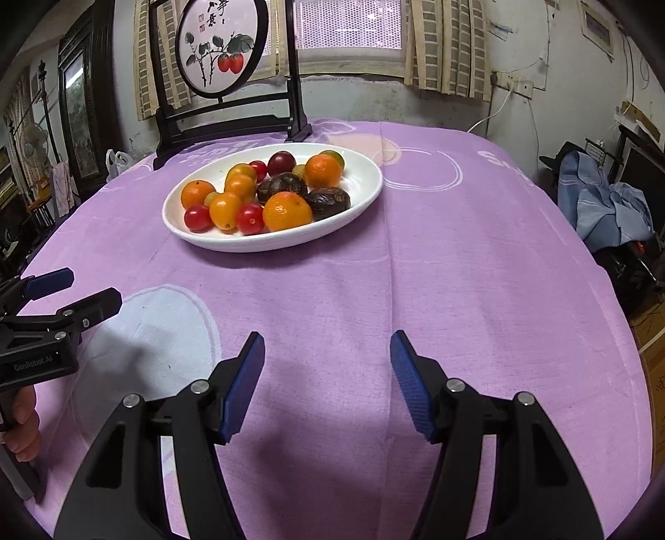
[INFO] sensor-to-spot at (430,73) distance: 597 millimeters
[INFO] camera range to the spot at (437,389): 76 millimeters
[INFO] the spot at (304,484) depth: 95 millimeters
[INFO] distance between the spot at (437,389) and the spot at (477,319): 107 millimeters
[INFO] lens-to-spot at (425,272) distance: 196 millimeters
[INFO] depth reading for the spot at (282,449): 110 millimeters
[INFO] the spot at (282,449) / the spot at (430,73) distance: 955 millimeters
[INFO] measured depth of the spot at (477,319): 158 millimeters
